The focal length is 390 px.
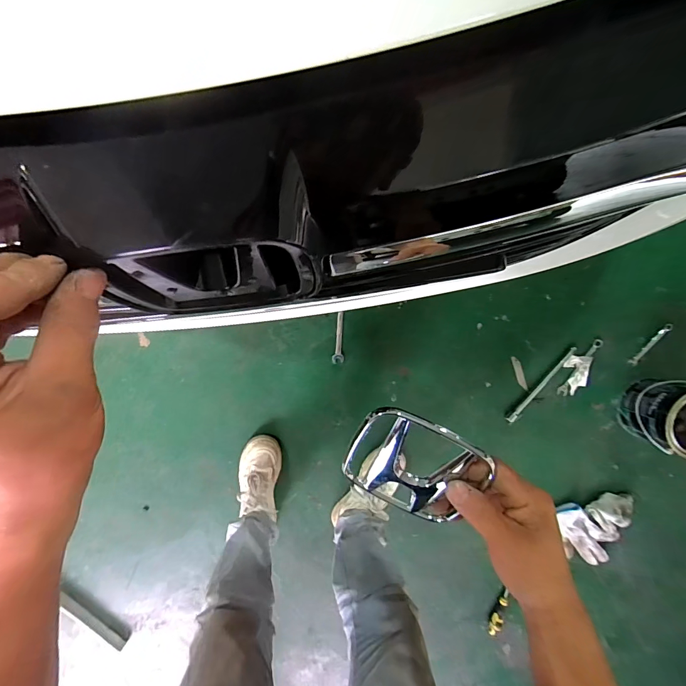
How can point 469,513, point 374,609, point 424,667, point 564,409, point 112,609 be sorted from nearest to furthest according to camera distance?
point 469,513
point 424,667
point 374,609
point 564,409
point 112,609

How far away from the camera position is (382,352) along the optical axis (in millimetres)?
988

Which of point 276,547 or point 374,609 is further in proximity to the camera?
point 276,547

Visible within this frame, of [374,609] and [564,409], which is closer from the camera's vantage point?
[374,609]

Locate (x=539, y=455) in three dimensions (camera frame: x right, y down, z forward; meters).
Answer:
(0.491, 0.281, 0.962)

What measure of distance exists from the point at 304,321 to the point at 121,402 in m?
0.53

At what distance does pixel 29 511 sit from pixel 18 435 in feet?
0.15

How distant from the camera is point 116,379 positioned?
101.8 cm

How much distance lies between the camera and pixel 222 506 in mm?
1061

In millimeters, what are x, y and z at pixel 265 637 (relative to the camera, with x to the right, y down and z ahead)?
(-129, 489, 640)

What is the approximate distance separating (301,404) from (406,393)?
0.28 meters

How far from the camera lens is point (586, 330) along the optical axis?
96.6cm

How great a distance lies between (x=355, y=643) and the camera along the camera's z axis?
2.058ft

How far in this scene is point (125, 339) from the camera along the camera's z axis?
1.02m

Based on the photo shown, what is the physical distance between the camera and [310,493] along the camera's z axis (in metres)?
1.05

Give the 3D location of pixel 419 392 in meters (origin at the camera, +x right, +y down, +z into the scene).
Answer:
(0.197, 0.129, 0.997)

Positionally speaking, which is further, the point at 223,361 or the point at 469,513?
the point at 223,361

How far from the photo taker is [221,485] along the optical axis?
41.37 inches

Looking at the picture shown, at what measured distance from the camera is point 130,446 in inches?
39.79

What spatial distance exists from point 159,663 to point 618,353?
152.1 cm

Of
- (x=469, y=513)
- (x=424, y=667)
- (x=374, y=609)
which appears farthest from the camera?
(x=374, y=609)

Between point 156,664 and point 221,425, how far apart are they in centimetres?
72.9

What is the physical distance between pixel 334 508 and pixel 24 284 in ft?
3.26
